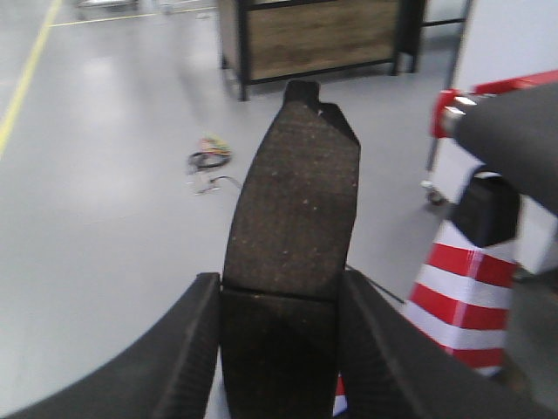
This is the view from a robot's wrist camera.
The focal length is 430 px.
> Please tell me the depth of pixel (76, 163) as seen from the camera. Use feet.
about 7.1 feet
> need distance pixel (129, 256) to pixel (83, 319)
Use feet.
about 0.9 feet
> Which is farther out, pixel (83, 319) or pixel (366, 96)?
pixel (366, 96)
> How much distance separates the camera from pixel (342, 240)? Use feet.
about 0.4 feet
